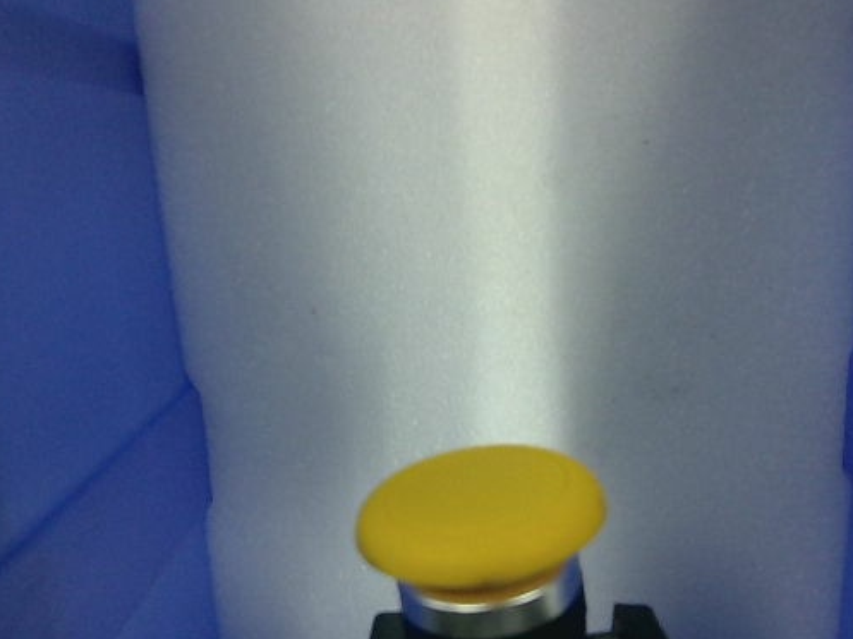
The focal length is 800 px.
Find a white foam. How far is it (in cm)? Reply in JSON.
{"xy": [512, 198], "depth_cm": 19.7}
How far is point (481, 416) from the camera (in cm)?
21.1
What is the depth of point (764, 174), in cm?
19.7
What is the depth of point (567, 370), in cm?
20.8
